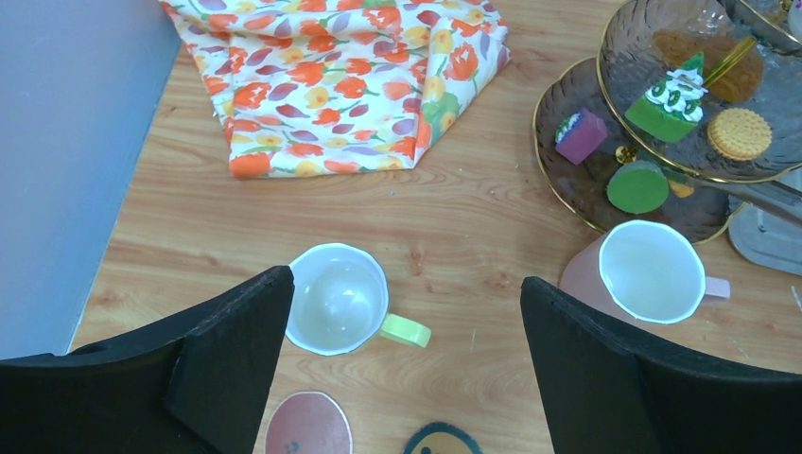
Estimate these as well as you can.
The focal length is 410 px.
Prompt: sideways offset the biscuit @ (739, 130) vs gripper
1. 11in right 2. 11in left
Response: 1

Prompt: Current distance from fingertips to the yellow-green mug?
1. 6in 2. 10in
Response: 2

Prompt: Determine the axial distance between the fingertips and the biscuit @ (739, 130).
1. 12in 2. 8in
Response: 2

